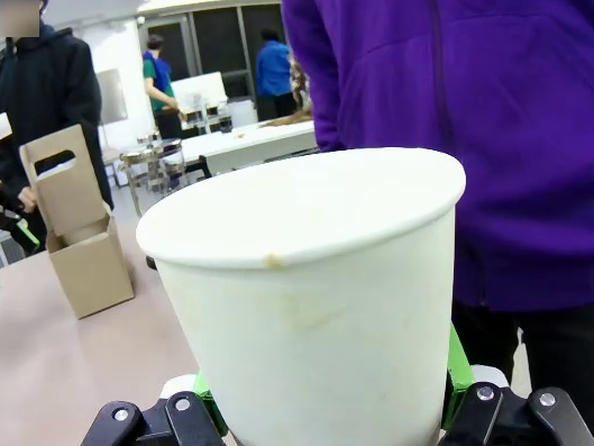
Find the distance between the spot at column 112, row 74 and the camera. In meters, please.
It's about 5.476 meters away.
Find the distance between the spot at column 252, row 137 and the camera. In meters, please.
It's about 1.674 meters away.
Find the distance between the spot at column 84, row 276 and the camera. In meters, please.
It's about 0.449 meters away.
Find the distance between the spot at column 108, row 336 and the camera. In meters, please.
It's about 0.412 meters away.
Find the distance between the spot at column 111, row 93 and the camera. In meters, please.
It's about 5.538 meters away.
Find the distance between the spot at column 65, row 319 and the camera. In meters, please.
It's about 0.458 meters away.
